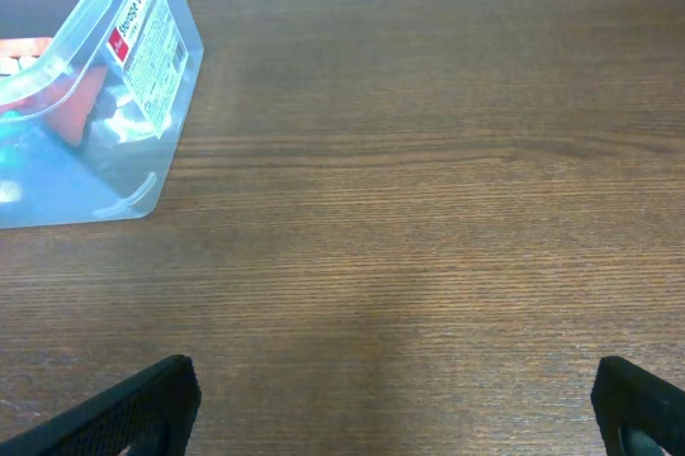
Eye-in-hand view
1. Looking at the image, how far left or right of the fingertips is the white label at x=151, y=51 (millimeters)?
left by 141
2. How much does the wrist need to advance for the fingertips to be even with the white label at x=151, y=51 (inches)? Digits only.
7.2
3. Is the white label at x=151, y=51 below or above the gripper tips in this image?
above
